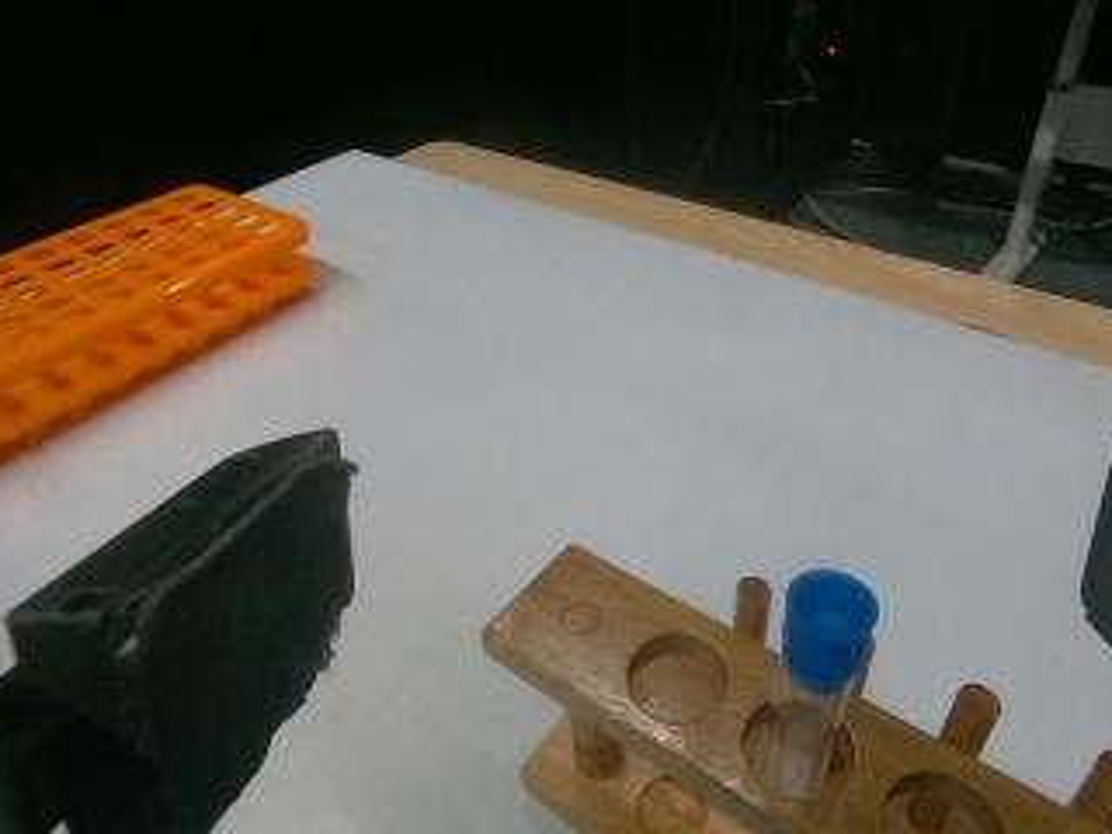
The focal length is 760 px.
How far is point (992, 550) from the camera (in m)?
0.299
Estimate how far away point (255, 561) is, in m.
0.069
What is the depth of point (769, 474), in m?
0.338
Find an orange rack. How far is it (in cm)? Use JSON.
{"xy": [53, 324], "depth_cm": 37.4}
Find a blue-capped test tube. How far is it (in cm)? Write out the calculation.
Position in the image: (832, 616)
Endpoints: (777, 679), (850, 689)
Size in pixels = sqrt((850 - 777)^2 + (689 - 679)^2) = 74 px
Physical size: about 1.3 cm
Depth = focal length * physical size / size in pixels = 760 * 1.3 / 74 = 13.4 cm
